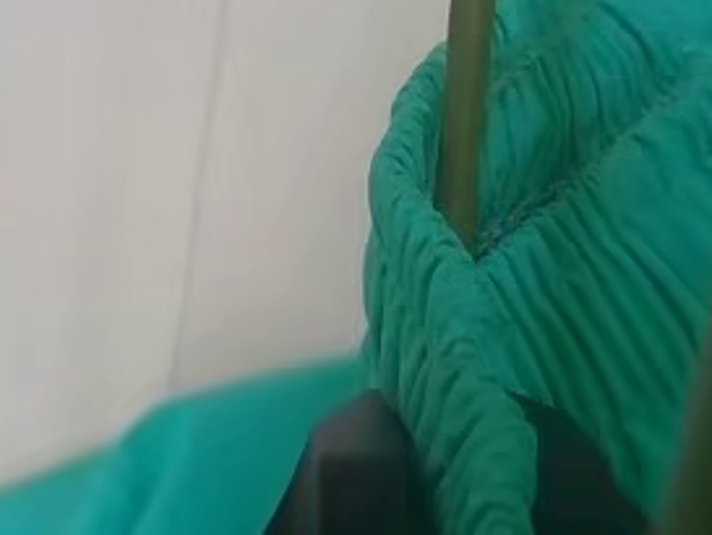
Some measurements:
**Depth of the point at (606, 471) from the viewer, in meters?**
0.069 meters

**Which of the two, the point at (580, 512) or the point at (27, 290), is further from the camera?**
the point at (27, 290)

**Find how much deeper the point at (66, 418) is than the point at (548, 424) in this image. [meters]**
0.132 meters

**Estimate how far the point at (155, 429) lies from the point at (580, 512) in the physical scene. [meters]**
0.142 meters

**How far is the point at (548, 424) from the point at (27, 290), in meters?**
0.173 meters

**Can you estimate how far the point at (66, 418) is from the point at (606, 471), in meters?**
0.156 meters

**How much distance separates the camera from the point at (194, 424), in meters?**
0.189 meters

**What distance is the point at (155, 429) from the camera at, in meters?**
0.197 meters

